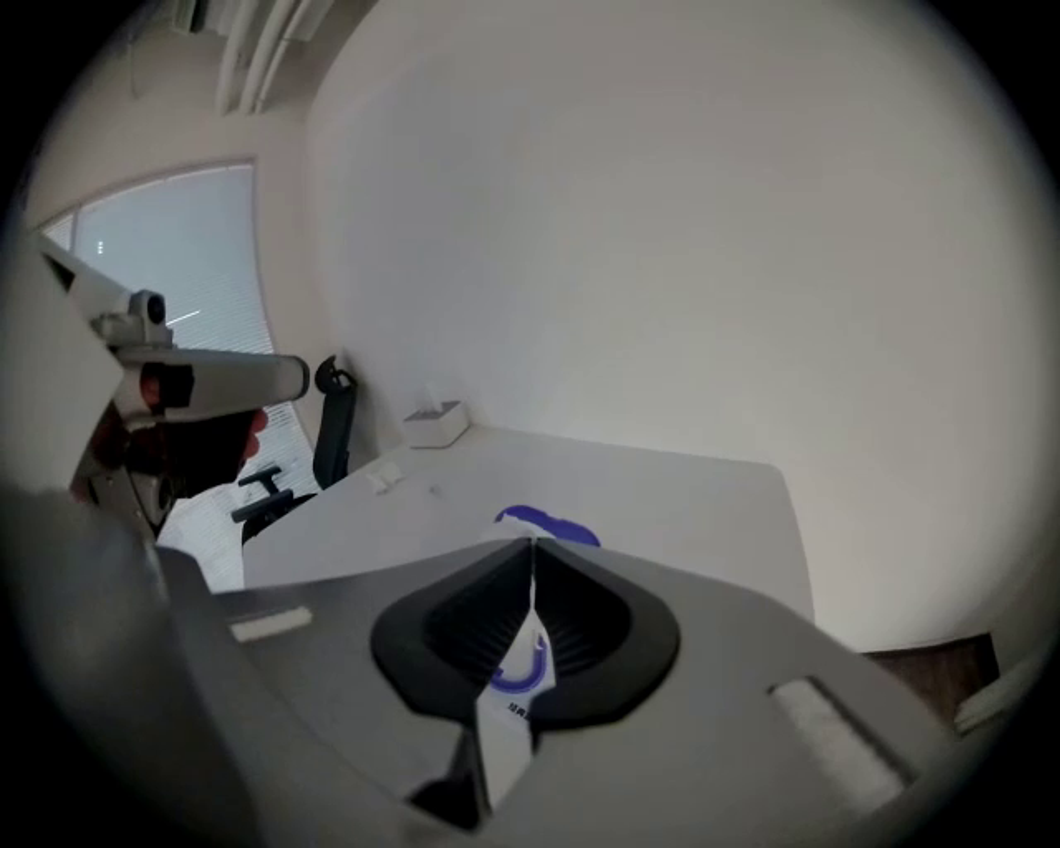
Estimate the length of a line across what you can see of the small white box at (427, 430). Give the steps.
Real size ≈ 16.4 cm
Opposite edges: (406, 442), (466, 410)
Size in the image = sqrt((466 - 406)^2 + (442 - 410)^2) = 68 px
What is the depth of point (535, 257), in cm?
36.4
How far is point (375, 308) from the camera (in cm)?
67.6
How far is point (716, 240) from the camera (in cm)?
22.8
